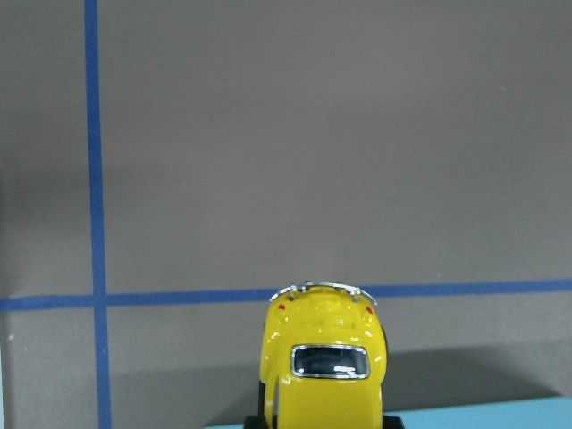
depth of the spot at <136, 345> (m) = 0.329
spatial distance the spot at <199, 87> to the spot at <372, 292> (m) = 0.217
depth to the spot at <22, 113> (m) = 0.331
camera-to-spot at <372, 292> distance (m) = 0.333
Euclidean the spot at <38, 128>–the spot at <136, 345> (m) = 0.191
